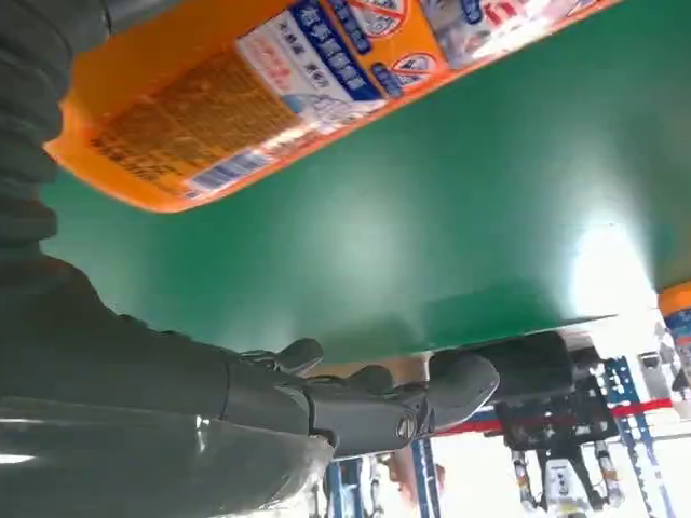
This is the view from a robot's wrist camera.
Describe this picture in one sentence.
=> A dark robotic hand reaches in beside a green surface with an orange labelled package on it, while blue racks and machinery stand in a bright background.
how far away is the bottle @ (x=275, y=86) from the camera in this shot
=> 15.2 centimeters
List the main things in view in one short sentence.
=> There is a dark robotic hand, an orange package with a label and barcode, a green surface, part of another orange and blue item at the right edge, and some machinery and blue posts in the background.
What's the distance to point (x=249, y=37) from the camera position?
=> 14.3 centimeters
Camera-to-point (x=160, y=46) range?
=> 14.6 centimeters
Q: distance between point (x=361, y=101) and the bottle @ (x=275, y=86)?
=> 2.8 centimeters
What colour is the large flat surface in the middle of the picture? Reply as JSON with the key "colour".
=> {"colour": "green"}
